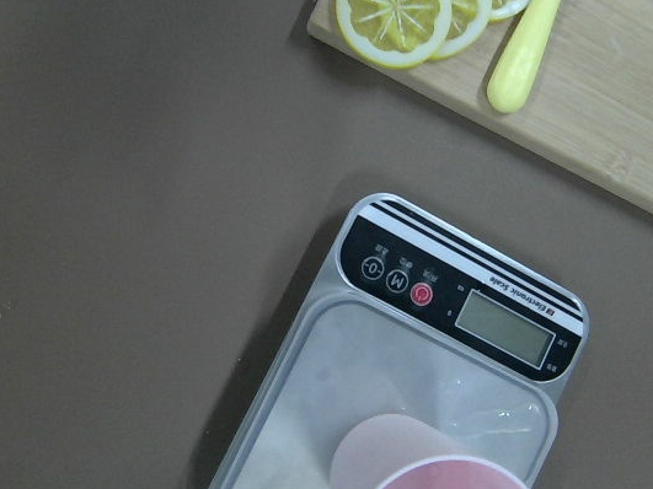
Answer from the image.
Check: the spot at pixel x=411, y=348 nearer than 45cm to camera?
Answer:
Yep
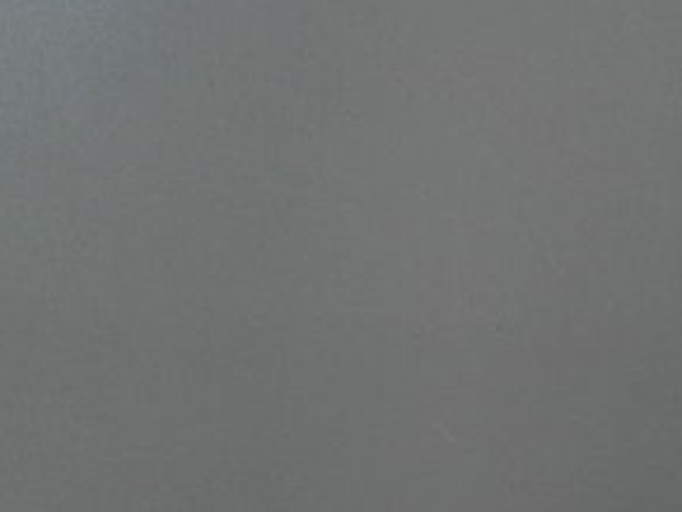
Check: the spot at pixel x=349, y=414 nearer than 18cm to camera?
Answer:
Nope
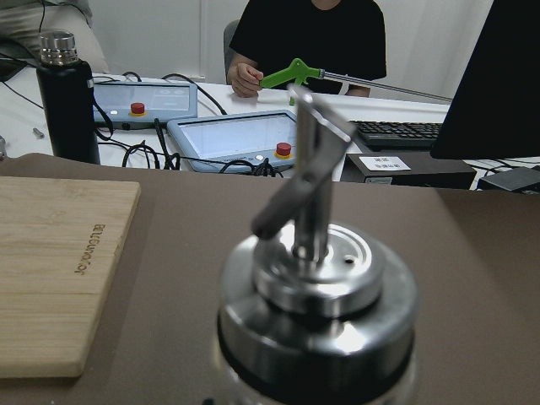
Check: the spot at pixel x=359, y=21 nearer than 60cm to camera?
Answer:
Nope
